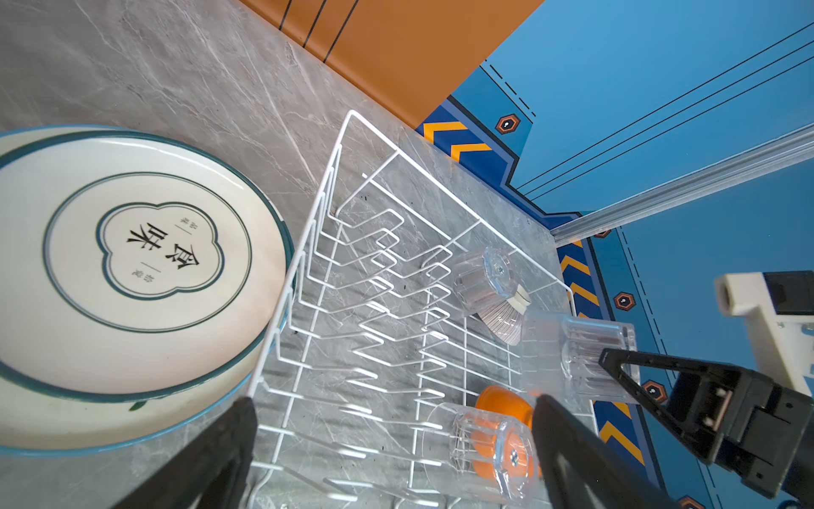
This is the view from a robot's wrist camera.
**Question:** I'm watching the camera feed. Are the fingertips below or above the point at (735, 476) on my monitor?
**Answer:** Above.

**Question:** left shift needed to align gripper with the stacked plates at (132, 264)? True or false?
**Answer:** True.

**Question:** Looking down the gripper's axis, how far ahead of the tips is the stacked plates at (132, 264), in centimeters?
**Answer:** 11.3 cm.

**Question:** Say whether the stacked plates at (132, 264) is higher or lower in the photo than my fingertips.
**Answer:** Higher.

